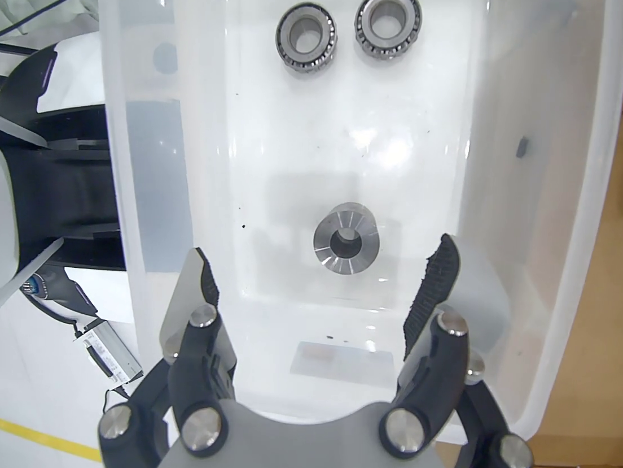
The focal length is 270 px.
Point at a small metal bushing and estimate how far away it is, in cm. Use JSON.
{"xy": [305, 22], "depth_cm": 16.2}
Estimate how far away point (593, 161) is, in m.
0.08
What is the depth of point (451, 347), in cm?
7.4
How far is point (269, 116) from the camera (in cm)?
19.2
